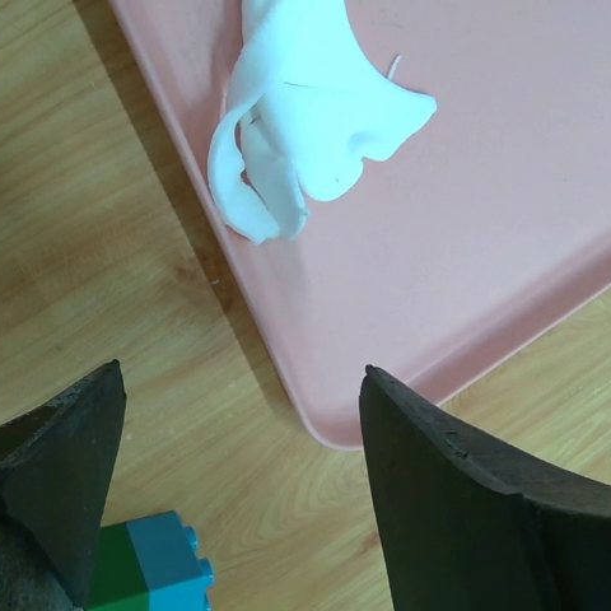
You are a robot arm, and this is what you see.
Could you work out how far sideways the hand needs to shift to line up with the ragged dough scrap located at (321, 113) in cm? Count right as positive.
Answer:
2.3
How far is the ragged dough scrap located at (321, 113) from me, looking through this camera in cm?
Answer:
15.7
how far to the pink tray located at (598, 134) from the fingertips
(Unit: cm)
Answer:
18.1
